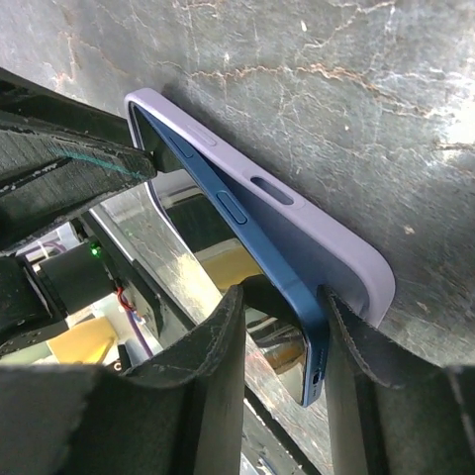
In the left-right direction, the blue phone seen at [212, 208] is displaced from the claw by 2.8 centimetres to the left.
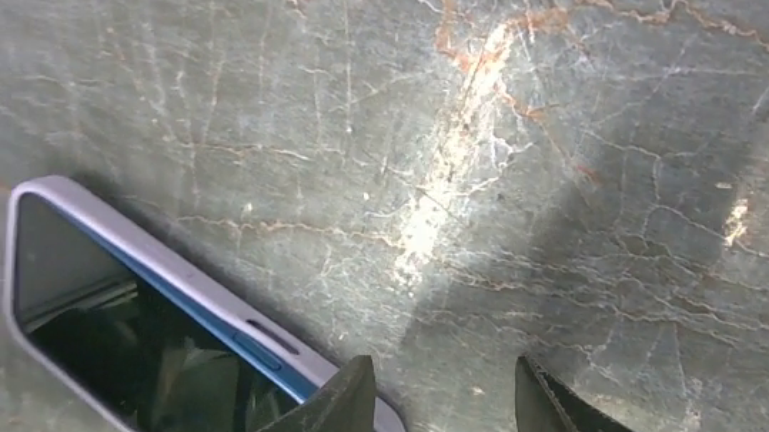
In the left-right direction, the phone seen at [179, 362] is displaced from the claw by 8.7 centimetres to the left.
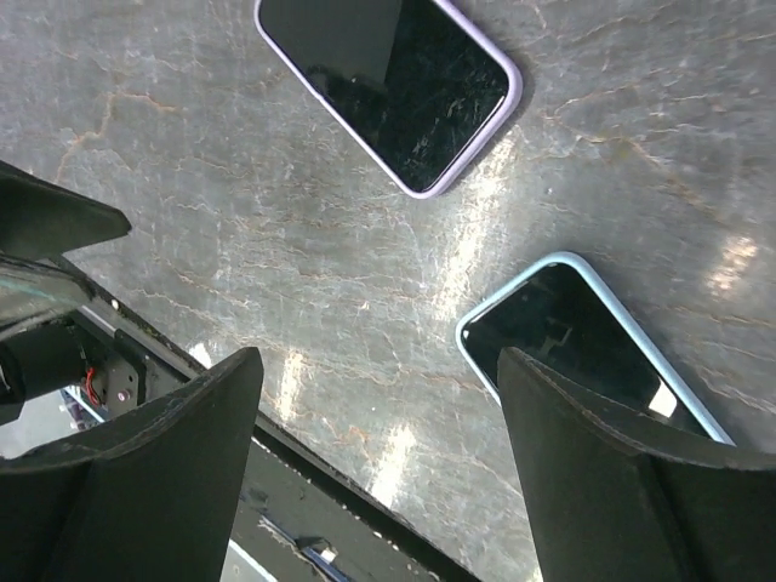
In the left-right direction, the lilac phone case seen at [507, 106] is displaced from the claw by 5.5 centimetres to the right.
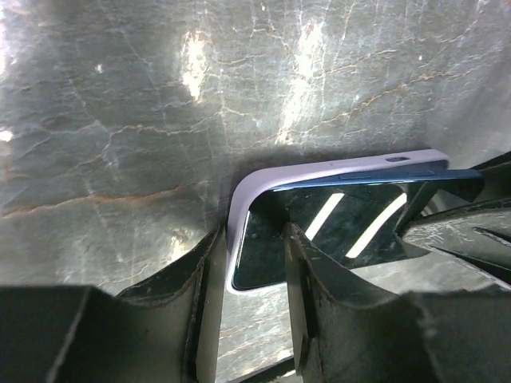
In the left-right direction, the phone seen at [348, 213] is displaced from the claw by 4.7 centimetres to the right.
